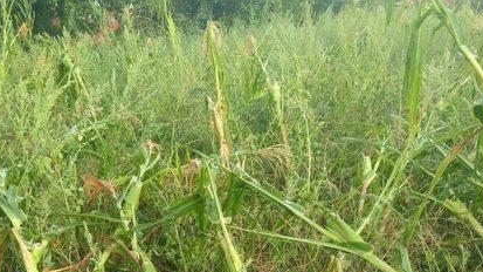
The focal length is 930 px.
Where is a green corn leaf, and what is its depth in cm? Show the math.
Position in the image: (413, 72)
Endpoints: (409, 124), (421, 14)
Size in the image = sqrt((421 - 409)^2 + (124 - 14)^2) = 111 px
Actual size: about 35.1 cm
Distance from the camera = focal length * actual size / size in the image = 930 * 35.1 / 111 = 294.1 cm
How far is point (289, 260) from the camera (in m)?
3.450
